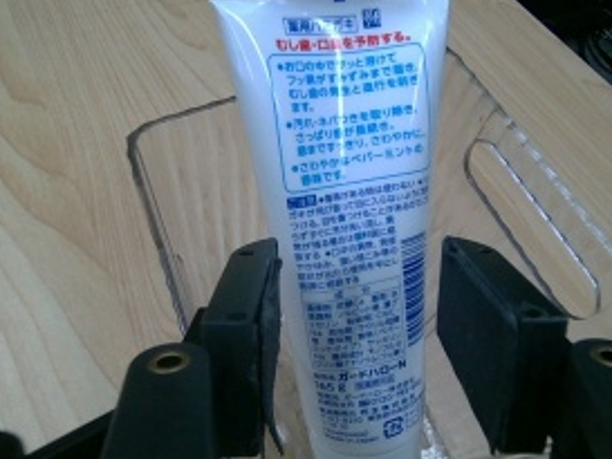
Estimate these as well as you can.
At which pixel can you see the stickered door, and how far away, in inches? No stickered door in view, so I can't say.
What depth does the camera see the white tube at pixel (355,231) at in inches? About 3.9 inches.
